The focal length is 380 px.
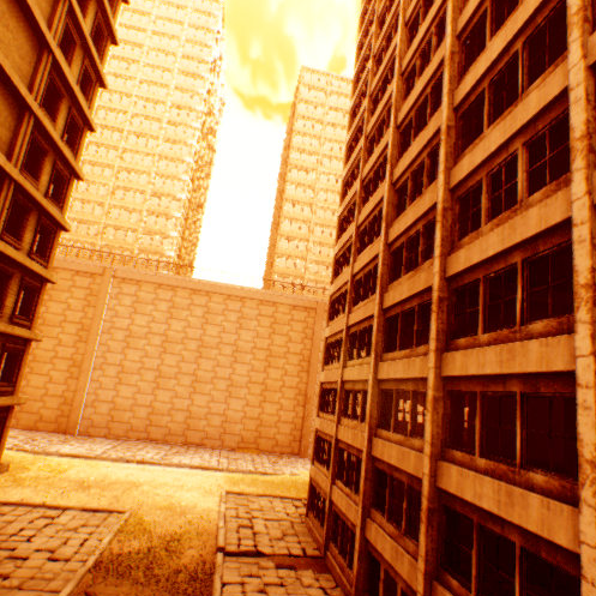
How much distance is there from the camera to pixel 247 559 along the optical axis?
695 inches

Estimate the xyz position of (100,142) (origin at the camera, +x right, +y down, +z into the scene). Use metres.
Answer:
(-28.88, -22.60, 57.02)

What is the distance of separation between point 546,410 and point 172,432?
3633 cm

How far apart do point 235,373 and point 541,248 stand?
3918cm

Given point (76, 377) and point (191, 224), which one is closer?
point (76, 377)

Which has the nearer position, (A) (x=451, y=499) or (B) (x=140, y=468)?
(A) (x=451, y=499)

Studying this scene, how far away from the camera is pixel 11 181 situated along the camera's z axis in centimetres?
1556

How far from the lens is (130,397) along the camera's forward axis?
136 feet

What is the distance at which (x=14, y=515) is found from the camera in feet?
66.7

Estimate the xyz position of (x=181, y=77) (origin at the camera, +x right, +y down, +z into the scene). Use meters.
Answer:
(-18.31, -34.56, 61.98)

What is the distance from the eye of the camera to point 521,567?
7343mm

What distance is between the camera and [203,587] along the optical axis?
1512 centimetres

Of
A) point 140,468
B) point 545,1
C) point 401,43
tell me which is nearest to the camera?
point 545,1

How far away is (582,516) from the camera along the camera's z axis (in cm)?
610

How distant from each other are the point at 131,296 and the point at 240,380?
15787mm

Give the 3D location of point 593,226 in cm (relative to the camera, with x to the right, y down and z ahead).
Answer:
(535, -129, 703)

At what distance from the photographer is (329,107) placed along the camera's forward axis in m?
65.5

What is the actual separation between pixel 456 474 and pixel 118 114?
66.2m

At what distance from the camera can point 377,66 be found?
25493 millimetres

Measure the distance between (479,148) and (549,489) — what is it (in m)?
8.98

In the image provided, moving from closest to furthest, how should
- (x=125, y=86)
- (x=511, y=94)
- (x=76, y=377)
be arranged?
(x=511, y=94), (x=76, y=377), (x=125, y=86)

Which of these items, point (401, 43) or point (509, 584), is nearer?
point (509, 584)

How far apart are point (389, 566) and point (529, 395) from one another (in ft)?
27.5
